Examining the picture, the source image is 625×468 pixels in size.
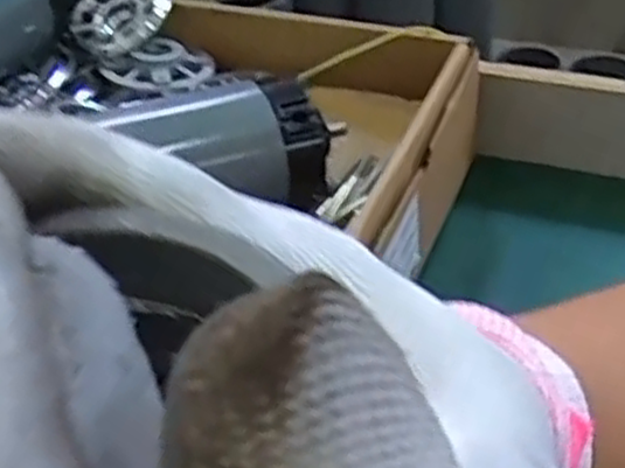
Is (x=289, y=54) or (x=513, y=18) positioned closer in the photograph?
(x=289, y=54)

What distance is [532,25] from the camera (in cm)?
165.3

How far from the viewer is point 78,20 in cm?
67.4

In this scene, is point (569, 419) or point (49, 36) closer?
point (569, 419)

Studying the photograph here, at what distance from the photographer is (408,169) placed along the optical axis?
0.501 meters

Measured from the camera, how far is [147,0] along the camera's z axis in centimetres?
65.7

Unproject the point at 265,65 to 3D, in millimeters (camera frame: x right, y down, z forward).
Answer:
(-34, -124, 665)

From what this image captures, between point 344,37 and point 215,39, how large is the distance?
10.3 centimetres

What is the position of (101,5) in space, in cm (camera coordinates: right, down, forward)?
(-15.5, -16.8, 67.1)

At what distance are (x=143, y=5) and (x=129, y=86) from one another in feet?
0.236

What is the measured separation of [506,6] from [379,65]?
110.1 cm

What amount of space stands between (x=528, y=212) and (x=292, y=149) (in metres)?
0.182

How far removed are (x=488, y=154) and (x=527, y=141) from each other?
0.030 metres

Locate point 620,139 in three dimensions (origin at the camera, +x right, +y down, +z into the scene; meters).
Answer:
(0.207, -0.063, 0.591)

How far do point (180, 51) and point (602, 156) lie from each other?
302 mm

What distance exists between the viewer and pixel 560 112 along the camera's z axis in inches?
23.41

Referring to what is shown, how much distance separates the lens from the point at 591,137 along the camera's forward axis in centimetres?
59.8

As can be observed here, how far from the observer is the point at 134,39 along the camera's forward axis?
65.2 centimetres

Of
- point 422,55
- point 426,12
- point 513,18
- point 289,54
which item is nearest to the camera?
point 422,55

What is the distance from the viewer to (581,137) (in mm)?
600

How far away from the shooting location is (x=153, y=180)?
121 mm

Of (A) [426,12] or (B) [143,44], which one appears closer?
(B) [143,44]

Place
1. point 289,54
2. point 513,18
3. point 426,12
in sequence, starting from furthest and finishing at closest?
1. point 513,18
2. point 426,12
3. point 289,54
